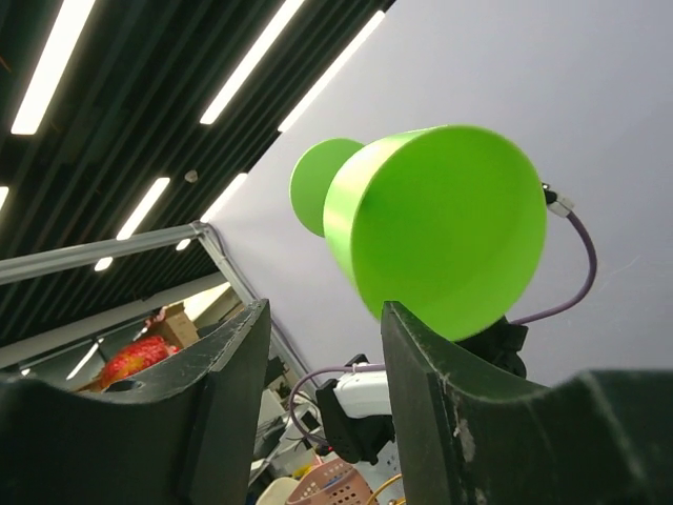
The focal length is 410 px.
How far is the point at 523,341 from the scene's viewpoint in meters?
0.383

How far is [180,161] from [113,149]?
1.974ft

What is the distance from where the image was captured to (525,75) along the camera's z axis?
696mm

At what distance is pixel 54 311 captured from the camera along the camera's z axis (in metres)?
3.598

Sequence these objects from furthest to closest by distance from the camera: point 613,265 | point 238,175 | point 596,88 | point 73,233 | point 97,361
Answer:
point 97,361 → point 238,175 → point 73,233 → point 613,265 → point 596,88

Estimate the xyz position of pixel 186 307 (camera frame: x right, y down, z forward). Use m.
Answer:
(-1.517, 0.530, 4.338)

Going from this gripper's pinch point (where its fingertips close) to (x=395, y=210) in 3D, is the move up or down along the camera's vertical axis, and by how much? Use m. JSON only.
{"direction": "up", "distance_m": 0.043}

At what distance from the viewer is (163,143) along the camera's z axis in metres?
2.657

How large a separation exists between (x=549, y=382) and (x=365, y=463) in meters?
0.432

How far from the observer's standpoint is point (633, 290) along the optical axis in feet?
2.273

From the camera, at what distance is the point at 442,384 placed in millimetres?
73

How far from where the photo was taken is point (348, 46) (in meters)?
3.116

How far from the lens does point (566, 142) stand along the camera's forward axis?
2.267 feet

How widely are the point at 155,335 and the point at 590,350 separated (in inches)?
158.08

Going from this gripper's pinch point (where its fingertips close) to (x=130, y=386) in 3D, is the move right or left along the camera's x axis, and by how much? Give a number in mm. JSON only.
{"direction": "left", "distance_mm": 32}

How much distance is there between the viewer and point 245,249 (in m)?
1.068

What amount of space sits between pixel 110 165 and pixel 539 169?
2564 millimetres

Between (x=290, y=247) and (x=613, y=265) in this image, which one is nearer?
(x=613, y=265)

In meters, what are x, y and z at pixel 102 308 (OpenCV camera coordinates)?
(-2.267, 0.511, 4.073)

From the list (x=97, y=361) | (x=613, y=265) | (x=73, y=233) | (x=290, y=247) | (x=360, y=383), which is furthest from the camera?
(x=97, y=361)

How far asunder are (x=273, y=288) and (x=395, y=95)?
1.777 ft

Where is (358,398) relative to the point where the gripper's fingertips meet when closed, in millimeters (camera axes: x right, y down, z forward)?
(37, 163, 380)

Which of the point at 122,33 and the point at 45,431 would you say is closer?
the point at 45,431

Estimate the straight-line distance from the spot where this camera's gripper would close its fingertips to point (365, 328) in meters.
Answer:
0.821

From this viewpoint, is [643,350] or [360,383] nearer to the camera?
[360,383]

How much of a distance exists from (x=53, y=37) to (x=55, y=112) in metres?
0.549

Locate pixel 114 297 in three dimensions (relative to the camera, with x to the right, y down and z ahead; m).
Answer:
(-2.138, 0.393, 4.049)
